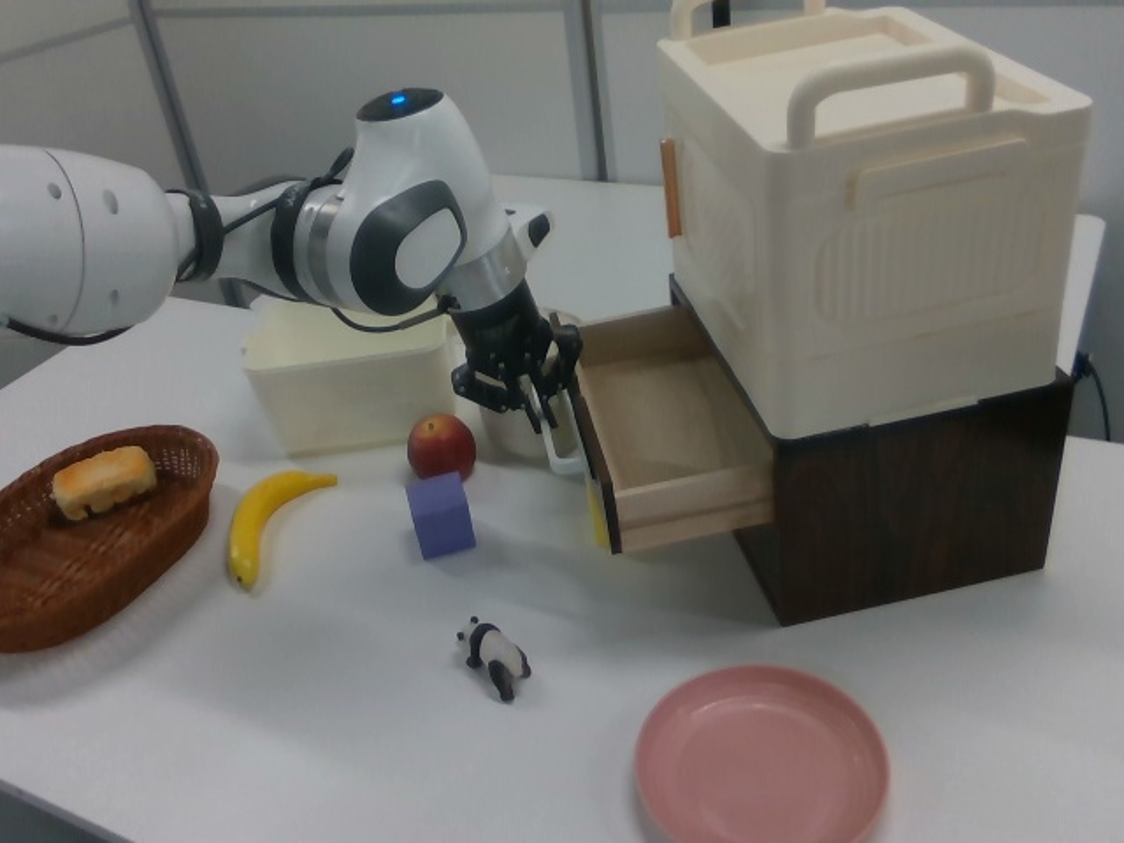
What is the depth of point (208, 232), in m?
0.783
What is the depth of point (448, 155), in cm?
81.2
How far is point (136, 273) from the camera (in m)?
0.610
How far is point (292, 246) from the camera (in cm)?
80.3
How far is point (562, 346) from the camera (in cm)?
98.7
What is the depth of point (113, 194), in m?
0.600
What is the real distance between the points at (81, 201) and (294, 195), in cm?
24.7
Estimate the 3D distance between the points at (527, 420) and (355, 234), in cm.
32.0
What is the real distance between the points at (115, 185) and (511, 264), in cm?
35.9
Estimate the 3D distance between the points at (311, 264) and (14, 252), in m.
0.260
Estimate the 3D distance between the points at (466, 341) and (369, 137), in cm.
21.4
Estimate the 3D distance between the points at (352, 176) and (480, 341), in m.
0.198
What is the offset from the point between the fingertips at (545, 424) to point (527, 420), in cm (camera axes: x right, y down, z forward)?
-1.7, -0.3, -1.7
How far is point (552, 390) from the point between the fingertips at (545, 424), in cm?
4.7
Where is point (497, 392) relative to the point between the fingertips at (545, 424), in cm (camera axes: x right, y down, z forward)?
-4.5, -3.0, -3.0
